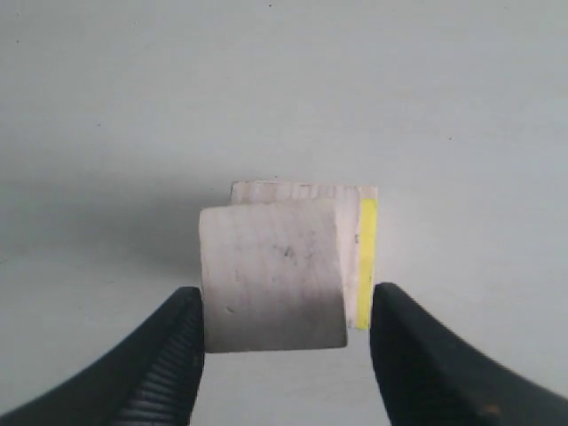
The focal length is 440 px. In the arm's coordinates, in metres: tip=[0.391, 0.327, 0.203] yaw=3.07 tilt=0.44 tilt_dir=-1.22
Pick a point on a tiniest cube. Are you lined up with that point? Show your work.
Tiniest cube: at (271, 275)
Going straight down, the gripper lands at: (288, 318)
Gap right in the image ≈ -0.005 m
Gap up in the image ≈ 0.012 m
Image right, in the arm's axes = (cos(yaw), sin(yaw)) = (cos(3.07), sin(3.07)) = (-0.997, 0.072)
Image up, in the arm's axes = (-sin(yaw), cos(yaw)) = (-0.072, -0.997)
Move = gap right · image right + gap up · image up = -0.005 · (-0.997, 0.072) + 0.012 · (-0.072, -0.997) = (0.004, -0.012) m
New position = tip + move = (0.391, 0.327) + (0.004, -0.012) = (0.395, 0.315) m
Distance to move = √(0.004² + (-0.012)²) = 0.013 m
Lined up (within 0.02 m)? 0.013 < 0.02, so yes
